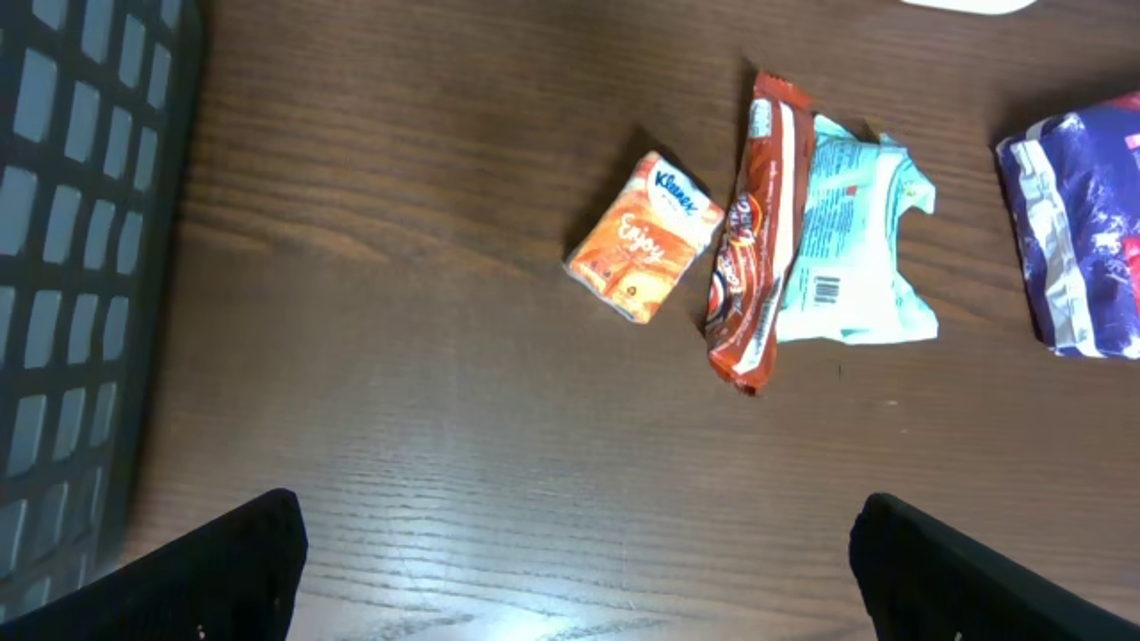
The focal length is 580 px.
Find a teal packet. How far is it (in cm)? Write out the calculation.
Position in the image: (852, 303)
Edge pixels: (856, 344), (866, 143)
Apparent size = sqrt((866 - 856)^2 + (344 - 143)^2) = 201 px
Real size ≈ 10.4 cm
Depth = focal length * real size / apparent size = 580 * 10.4 / 201 = 30.0 cm
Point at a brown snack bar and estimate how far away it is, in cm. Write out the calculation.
Position in the image: (766, 212)
Edge pixels: (730, 381), (792, 85)
Apparent size = sqrt((792 - 730)^2 + (381 - 85)^2) = 302 px
Real size ≈ 16.3 cm
Depth = focal length * real size / apparent size = 580 * 16.3 / 302 = 31.3 cm
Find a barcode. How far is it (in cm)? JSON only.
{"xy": [825, 282], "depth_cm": 29.6}
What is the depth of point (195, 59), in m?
0.282
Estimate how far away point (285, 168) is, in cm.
29.7
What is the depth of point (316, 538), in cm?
29.5
